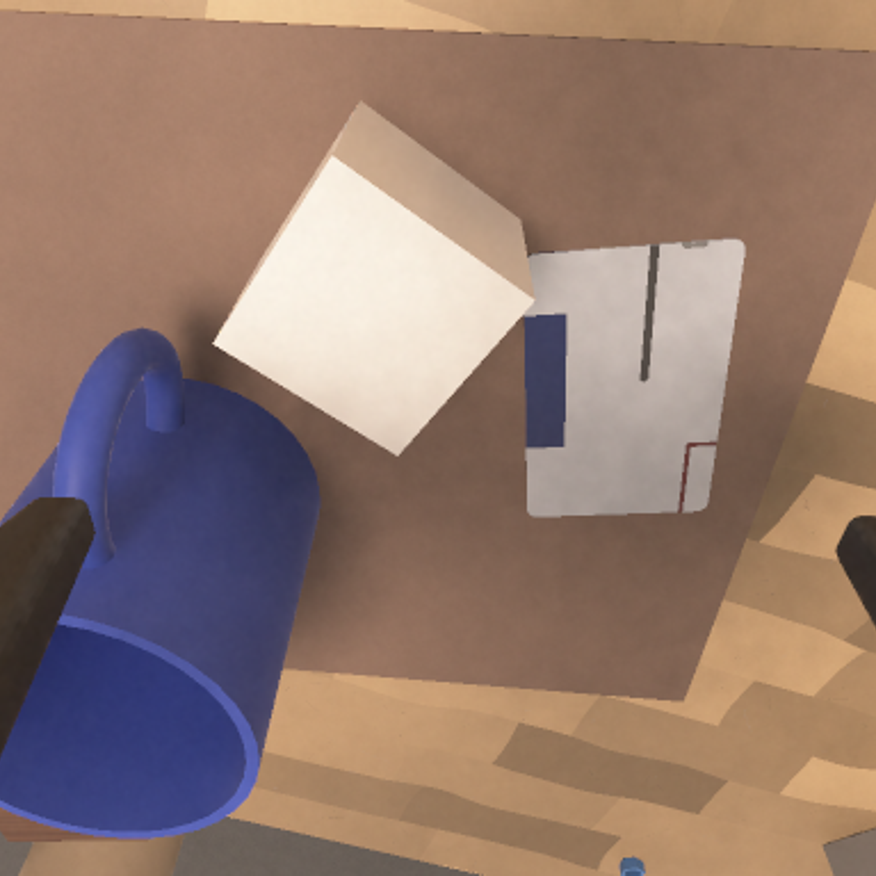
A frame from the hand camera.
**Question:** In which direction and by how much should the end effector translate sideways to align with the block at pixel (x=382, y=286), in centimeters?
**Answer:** About 1.4 cm left, I think.

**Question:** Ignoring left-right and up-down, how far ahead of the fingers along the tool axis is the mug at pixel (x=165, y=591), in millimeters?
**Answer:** That'd be 30 mm.

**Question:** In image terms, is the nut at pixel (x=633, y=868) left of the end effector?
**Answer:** No.

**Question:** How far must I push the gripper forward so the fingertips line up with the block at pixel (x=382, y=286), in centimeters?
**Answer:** About 6.0 cm along the axis.

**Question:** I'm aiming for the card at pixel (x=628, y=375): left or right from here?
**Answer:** It's right for the card at pixel (x=628, y=375).

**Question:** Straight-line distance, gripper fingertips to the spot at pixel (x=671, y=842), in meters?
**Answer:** About 0.310 m from the spot at pixel (x=671, y=842).

